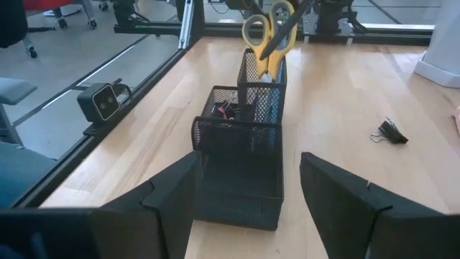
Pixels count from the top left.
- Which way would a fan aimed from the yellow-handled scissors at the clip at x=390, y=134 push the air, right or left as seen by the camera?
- Right
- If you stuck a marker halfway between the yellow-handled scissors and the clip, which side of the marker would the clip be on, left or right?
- Right
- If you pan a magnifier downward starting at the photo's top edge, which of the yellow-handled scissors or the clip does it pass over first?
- The yellow-handled scissors
